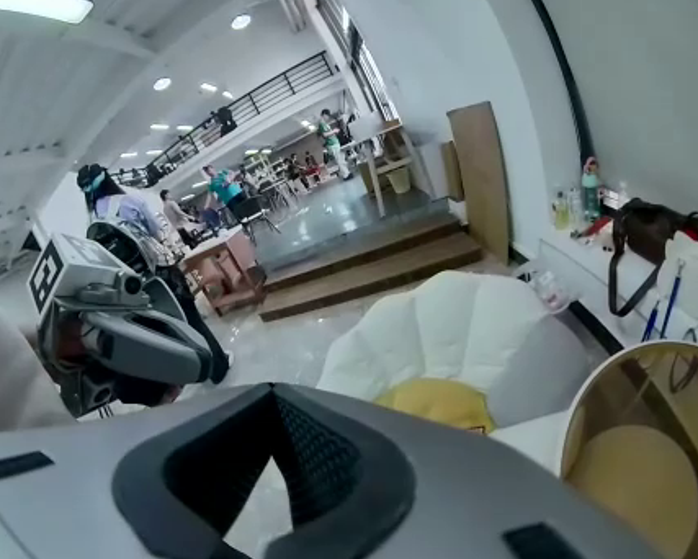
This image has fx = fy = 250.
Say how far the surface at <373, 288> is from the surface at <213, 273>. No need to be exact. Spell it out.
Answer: five feet
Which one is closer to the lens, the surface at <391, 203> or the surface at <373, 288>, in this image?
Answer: the surface at <373, 288>
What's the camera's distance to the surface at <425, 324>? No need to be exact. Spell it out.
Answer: three feet
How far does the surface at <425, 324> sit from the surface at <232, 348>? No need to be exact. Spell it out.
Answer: five feet
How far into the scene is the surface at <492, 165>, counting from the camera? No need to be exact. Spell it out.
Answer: five feet
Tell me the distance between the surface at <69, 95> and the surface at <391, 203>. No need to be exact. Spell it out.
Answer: twelve feet
